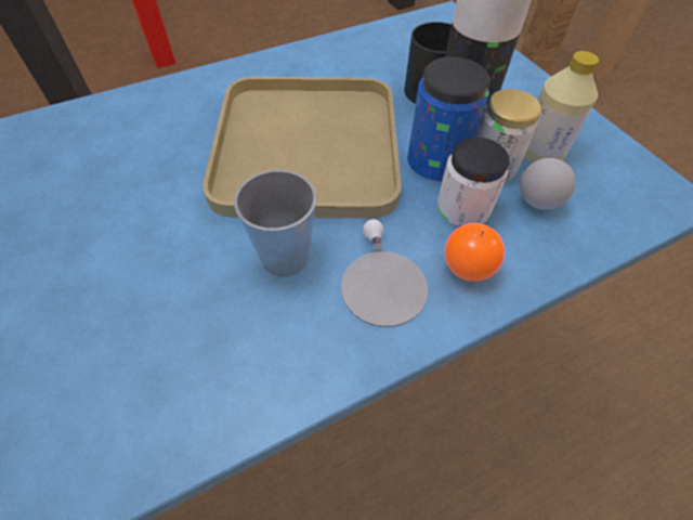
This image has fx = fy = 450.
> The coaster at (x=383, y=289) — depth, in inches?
about 20.8 inches
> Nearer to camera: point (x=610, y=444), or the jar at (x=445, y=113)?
the jar at (x=445, y=113)
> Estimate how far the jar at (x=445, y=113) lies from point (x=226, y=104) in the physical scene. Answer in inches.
about 13.6 inches
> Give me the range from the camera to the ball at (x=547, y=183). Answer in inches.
about 22.0 inches
